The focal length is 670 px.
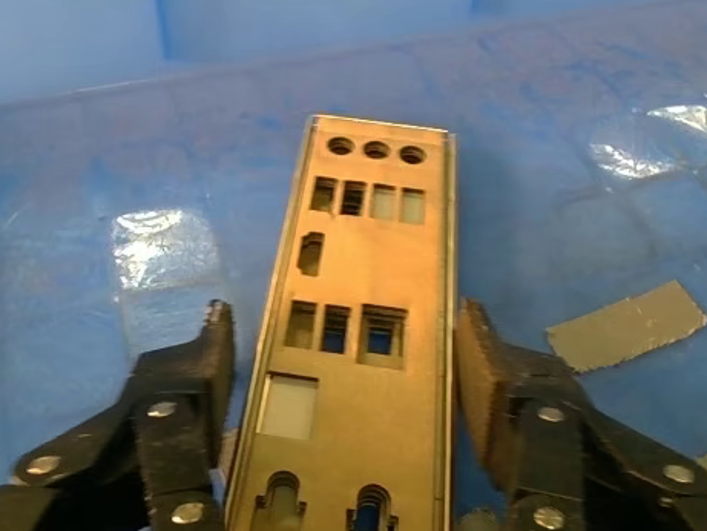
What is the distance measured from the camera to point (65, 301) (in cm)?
18.3

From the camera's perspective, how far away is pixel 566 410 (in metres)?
0.12

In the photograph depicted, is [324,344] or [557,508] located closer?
[557,508]

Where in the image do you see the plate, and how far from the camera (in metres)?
(362, 364), 0.161 metres

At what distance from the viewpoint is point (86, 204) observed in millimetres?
207

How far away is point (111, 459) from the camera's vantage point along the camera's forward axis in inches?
4.27

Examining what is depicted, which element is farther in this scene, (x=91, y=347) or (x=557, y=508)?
(x=91, y=347)

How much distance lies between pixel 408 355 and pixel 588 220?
0.285ft

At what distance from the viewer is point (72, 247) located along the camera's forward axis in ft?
0.64

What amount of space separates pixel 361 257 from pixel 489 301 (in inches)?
1.56

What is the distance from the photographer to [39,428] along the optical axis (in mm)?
157

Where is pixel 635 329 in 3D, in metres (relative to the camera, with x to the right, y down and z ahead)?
(0.078, 0.018, 0.188)

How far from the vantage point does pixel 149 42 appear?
0.24 metres

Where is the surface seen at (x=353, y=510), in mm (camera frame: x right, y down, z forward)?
(0, 52, 138)

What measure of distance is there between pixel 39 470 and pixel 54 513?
0.01 metres

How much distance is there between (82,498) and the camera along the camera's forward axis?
0.10m

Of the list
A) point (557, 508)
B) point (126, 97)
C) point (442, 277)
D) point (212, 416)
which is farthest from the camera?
point (126, 97)
